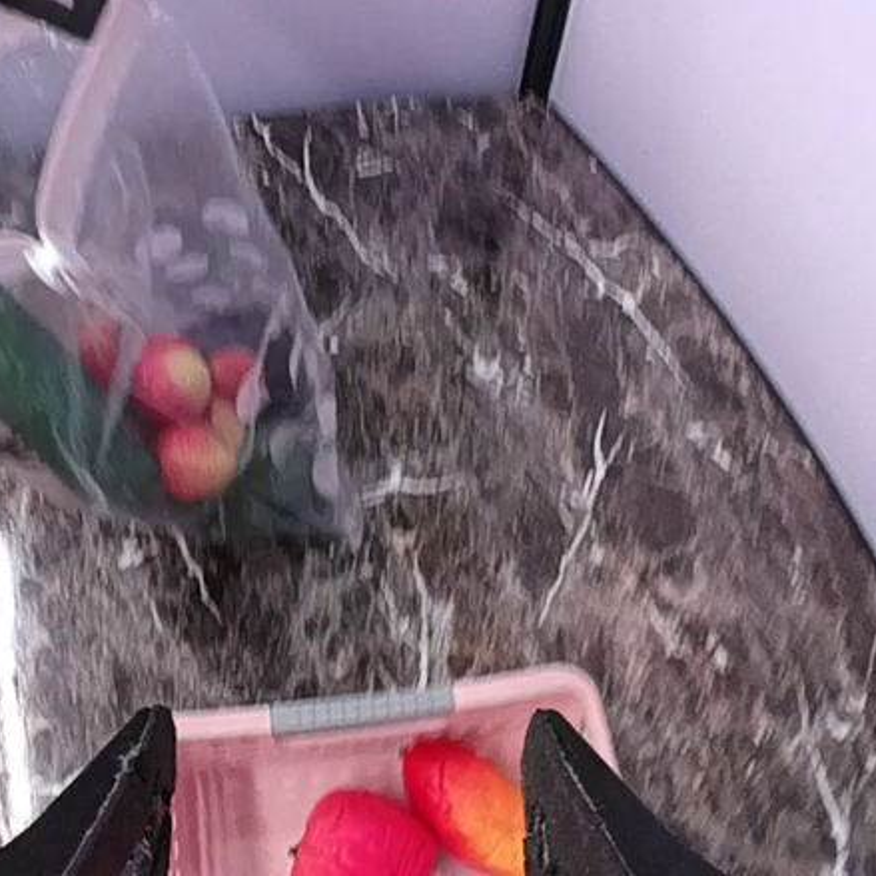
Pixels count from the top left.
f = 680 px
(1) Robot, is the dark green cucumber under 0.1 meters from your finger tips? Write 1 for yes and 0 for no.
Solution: 0
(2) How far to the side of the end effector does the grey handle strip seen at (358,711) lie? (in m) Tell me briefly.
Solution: Just about 0.004 meters to the right.
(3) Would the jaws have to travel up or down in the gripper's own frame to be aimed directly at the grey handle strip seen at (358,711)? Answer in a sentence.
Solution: Move the gripper down.
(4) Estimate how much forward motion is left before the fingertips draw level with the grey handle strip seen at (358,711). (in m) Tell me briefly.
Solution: 0.125 meters from the fingertips.
